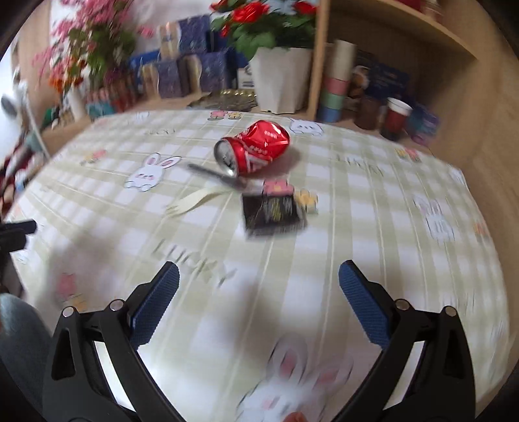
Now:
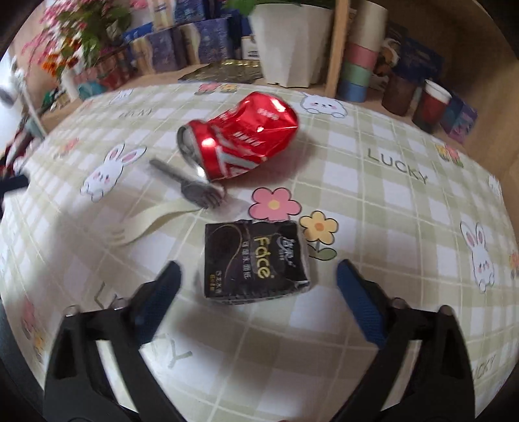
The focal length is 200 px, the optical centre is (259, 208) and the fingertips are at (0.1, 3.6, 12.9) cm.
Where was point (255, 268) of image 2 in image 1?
[272, 215]
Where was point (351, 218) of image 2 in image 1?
[326, 194]
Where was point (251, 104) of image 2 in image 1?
[258, 128]
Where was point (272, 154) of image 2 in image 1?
[275, 157]
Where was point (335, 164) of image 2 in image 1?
[314, 164]
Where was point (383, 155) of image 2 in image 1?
[349, 158]
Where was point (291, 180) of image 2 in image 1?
[286, 174]
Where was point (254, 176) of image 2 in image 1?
[263, 173]
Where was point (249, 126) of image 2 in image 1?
[258, 142]
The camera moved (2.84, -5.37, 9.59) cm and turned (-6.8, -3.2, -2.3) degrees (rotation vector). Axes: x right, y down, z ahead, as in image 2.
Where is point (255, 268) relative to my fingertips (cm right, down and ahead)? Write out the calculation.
Same point in image 1: (272, 215)
Lens distortion: small
With the camera's turn undone = (272, 215) rotated by (6.8, 3.2, 2.3) degrees = (284, 192)
Shift in y = 192 - 268 = -76 px
Pixels from centre = 192 - 208 = -16 px
Depth = (focal length * move down - pixels from centre * move ahead) / shift = (200 * (-5.37) - (-16) * 9.59) / (-76) = (-1074 - (-153.44)) / (-76) = -920.56 / (-76) = 12.1 cm
Right of the camera = (x - centre x) * depth / focal length = (255 - 259) * 12.1 / 200 = -0.2 cm
Down from the camera = (y - centre y) * depth / focal length = (268 - 208) * 12.1 / 200 = 3.6 cm
From the fingertips = (right, down, depth) - fingertips = (-0.2, 3.6, 12.1) - (0.1, 3.6, 12.9) = (-0.3, 0.0, -0.8) cm
Would the fingertips close on that exact spot? yes
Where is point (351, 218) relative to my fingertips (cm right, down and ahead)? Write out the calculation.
Same point in image 1: (326, 194)
Lens distortion: small
With the camera's turn undone = (326, 194) rotated by (6.8, 3.2, 2.3) degrees = (341, 172)
Shift in y = 172 - 218 = -46 px
Pixels from centre = 172 - 208 = -36 px
Depth = (focal length * move down - pixels from centre * move ahead) / shift = (200 * (-5.37) - (-36) * 9.59) / (-46) = (-1074 - (-345.24)) / (-46) = -728.76 / (-46) = 15.8 cm
Right of the camera: about 7.8 cm
Down from the camera: about 0.9 cm
From the fingertips = (right, down, depth) - fingertips = (7.8, 0.9, 15.8) - (0.1, 3.6, 12.9) = (7.7, -2.7, 2.9) cm
Would the fingertips close on that exact spot? no
